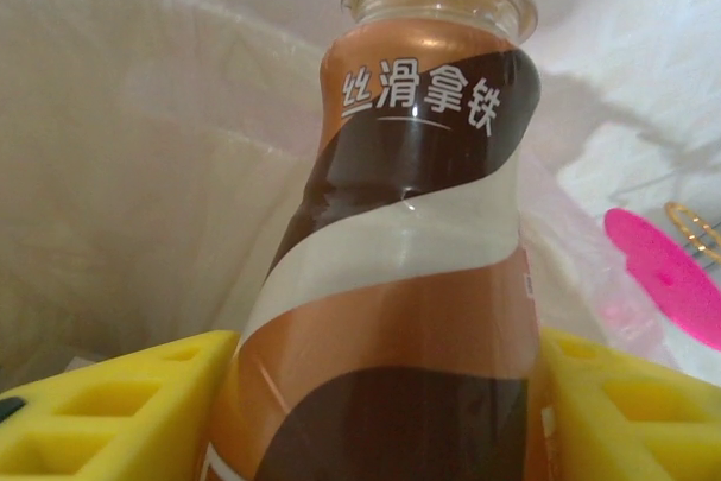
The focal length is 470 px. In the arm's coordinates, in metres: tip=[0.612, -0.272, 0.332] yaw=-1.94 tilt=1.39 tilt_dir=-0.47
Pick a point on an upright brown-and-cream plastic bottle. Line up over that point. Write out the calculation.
Upright brown-and-cream plastic bottle: at (406, 222)
Where the gripper would land: (372, 353)
Offset right in the image ≈ -0.014 m (as if seen from straight overhead; perspective puts the point's pixel right of the landing spot)
Offset up in the image ≈ -0.002 m
Image right, in the arm's axes = (cos(yaw), sin(yaw)) = (cos(-1.94), sin(-1.94)) = (-0.361, -0.933)
Image up, in the arm's axes = (-sin(yaw), cos(yaw)) = (0.933, -0.361)
Move = offset right × image right + offset up × image up = -0.014 × (-0.361, -0.933) + (-0.002) × (0.933, -0.361) = (0.003, 0.014) m
Target = tip + move = (0.612, -0.272) + (0.003, 0.014) = (0.615, -0.258) m
Length of the move = √(0.003² + 0.014²) = 0.014 m
Lined up before moving (within 0.02 m)? 0.014 < 0.02, so yes
